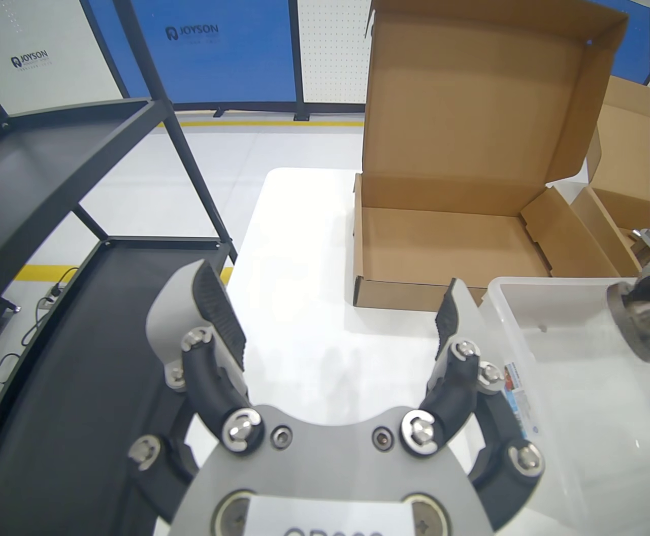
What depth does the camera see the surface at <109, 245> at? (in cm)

66.3 cm

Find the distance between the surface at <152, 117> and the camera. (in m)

0.362 m

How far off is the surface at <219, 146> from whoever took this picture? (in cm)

165.6 cm

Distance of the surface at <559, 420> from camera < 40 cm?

yes

